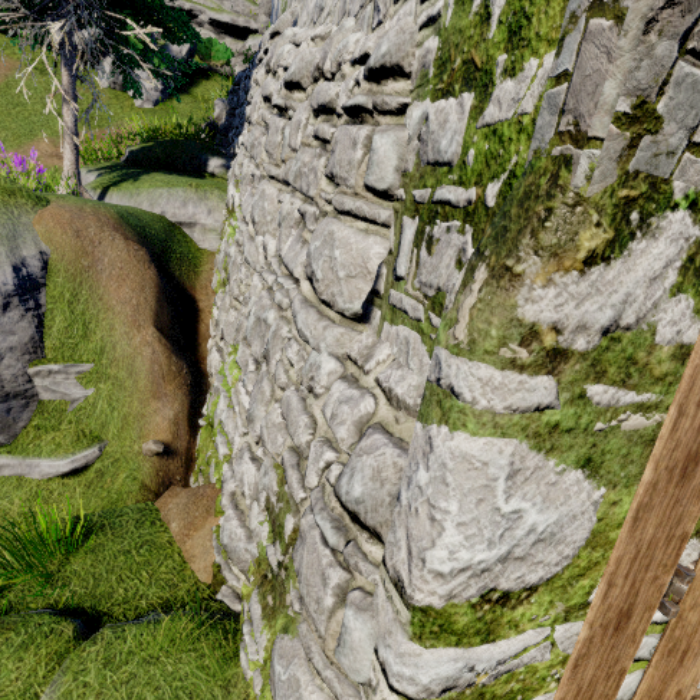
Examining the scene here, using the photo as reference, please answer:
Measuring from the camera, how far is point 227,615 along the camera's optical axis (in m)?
3.73

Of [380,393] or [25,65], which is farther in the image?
[25,65]

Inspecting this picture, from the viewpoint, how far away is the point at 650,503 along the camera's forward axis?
1.68 meters

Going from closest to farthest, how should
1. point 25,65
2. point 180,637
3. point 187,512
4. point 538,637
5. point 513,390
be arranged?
point 513,390 < point 538,637 < point 180,637 < point 187,512 < point 25,65

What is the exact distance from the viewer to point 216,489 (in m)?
4.80

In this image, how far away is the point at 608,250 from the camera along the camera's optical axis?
4.30ft

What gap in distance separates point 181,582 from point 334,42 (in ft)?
16.2

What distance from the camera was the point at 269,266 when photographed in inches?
205

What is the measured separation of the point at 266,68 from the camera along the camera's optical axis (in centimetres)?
677

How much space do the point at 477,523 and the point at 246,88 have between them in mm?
12037

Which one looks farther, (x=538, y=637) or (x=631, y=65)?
(x=538, y=637)

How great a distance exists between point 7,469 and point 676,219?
257 inches

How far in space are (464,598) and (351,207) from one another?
239 centimetres

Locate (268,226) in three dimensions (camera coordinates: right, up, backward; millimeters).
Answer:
(-889, 1359, -5388)

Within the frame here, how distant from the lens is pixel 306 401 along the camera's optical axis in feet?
10.6

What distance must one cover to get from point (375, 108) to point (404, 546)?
2.53 meters

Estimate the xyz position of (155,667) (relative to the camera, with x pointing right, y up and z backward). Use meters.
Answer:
(-1.36, -2.26, -3.21)

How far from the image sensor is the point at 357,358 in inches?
116

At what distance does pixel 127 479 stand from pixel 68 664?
90.9 inches

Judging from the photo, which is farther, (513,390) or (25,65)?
(25,65)

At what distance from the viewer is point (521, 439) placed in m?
1.44

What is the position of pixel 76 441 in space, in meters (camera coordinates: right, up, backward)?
(-3.17, -1.11, -5.61)

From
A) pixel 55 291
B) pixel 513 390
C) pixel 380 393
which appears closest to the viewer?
pixel 513 390
